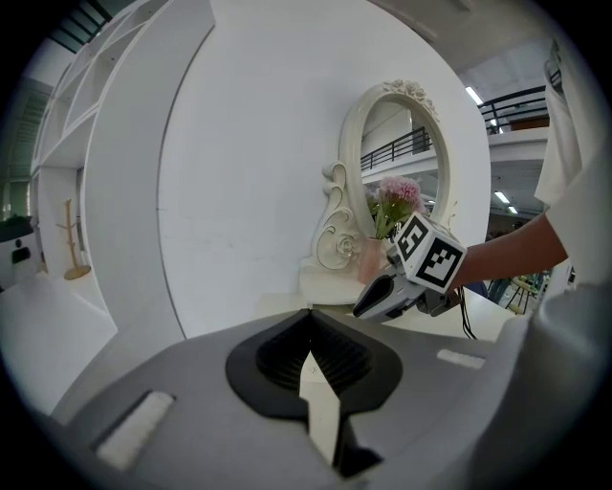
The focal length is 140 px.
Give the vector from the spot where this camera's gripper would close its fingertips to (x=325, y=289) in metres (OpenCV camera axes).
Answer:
(0.038, 0.064, 0.244)

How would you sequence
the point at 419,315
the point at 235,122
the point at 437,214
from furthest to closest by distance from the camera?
the point at 437,214 > the point at 419,315 > the point at 235,122

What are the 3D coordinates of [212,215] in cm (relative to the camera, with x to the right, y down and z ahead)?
(-27.8, -8.0, 37.5)

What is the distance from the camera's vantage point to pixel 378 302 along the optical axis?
205 millimetres

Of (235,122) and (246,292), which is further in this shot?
(246,292)

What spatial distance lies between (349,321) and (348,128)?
0.459 meters

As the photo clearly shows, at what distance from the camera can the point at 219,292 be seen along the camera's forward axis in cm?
43.2

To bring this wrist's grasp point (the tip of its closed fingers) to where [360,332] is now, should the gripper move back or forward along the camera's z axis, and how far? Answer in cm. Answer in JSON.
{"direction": "back", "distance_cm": 3.8}

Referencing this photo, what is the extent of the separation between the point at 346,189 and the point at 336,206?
5.5 cm

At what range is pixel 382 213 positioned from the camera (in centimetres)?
34.3

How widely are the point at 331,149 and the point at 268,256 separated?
37.0 cm

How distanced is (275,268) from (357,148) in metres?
0.426

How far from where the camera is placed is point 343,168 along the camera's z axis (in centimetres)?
35.8

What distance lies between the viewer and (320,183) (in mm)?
401

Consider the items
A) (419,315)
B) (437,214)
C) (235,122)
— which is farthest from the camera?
(437,214)

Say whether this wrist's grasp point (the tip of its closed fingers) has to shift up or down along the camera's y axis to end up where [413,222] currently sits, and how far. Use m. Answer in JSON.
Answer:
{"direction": "up", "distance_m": 0.083}

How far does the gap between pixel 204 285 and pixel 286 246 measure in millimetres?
317

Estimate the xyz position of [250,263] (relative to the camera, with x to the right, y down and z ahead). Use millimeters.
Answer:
(-178, 64, 426)

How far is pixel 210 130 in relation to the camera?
31.0 cm

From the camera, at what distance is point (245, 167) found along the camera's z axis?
0.358 m

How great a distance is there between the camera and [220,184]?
357mm

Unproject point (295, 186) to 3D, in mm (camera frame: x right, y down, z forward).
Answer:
(-33, -163, 394)

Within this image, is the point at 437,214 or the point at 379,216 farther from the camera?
the point at 437,214

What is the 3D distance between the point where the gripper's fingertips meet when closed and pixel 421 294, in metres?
0.154

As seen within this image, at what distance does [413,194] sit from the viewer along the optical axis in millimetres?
287

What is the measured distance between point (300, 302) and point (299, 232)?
0.705 ft

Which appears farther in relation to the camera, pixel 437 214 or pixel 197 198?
pixel 437 214
